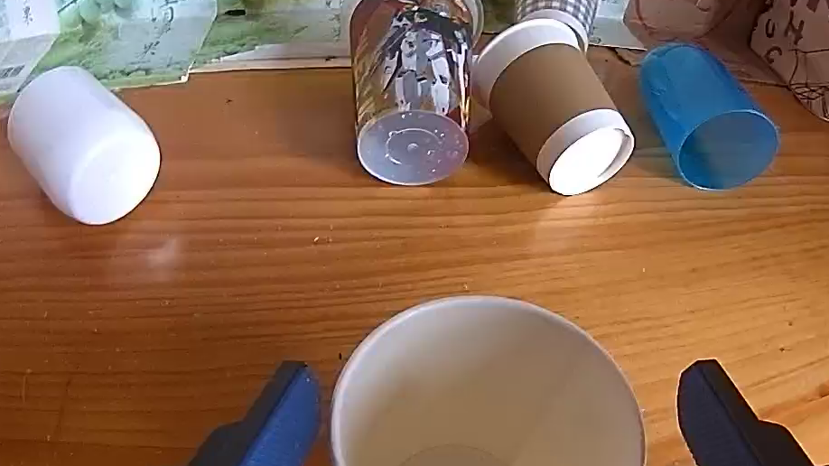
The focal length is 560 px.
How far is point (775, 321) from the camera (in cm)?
26.3
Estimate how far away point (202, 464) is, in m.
0.08
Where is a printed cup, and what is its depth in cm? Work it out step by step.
Pixel: (414, 27)
Edge pixels: (353, 78), (467, 68)
Span in the image = √((467 − 353)² + (78 − 68)²) = 114 px
Actual span ≈ 5.8 cm
Depth = focal length × actual span ÷ span in the image = 560 × 5.8 ÷ 114 = 28.5 cm
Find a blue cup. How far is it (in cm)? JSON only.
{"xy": [720, 137], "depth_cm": 34.0}
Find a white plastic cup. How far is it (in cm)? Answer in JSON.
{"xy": [88, 150], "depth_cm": 19.8}
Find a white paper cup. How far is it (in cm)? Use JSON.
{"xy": [489, 452], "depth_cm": 18.3}
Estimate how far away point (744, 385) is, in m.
0.23
